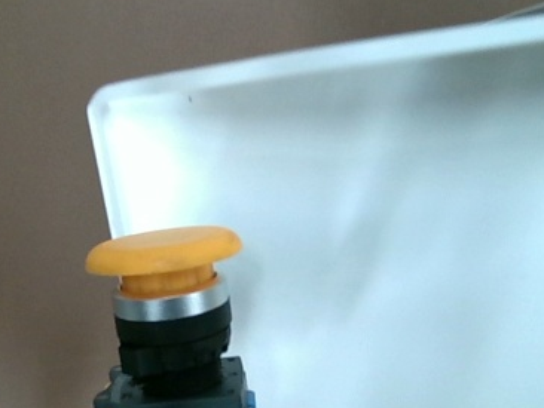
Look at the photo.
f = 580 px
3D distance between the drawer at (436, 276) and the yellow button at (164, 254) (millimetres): 145
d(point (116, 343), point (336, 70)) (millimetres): 310
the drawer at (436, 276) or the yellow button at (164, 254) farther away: drawer
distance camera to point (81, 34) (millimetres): 388
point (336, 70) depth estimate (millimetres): 210
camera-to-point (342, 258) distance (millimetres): 241
